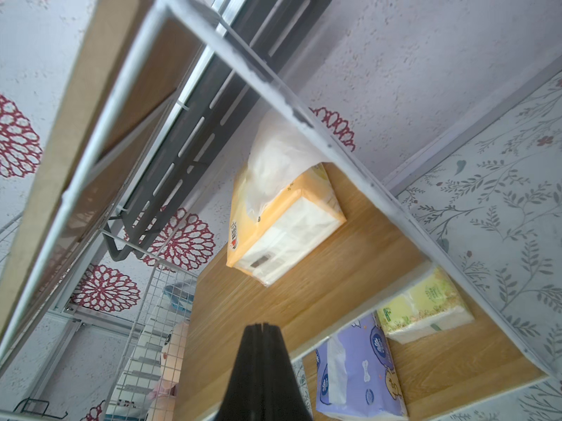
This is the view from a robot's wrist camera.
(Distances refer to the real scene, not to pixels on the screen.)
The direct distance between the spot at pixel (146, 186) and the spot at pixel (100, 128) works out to 38 cm.
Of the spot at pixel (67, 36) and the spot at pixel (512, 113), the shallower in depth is the spot at pixel (67, 36).
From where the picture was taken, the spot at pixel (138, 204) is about 42 cm away.
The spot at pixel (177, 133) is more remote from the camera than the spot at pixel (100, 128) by 29 cm.
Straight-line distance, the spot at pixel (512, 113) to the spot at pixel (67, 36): 67 cm.
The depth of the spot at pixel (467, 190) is 39 cm.
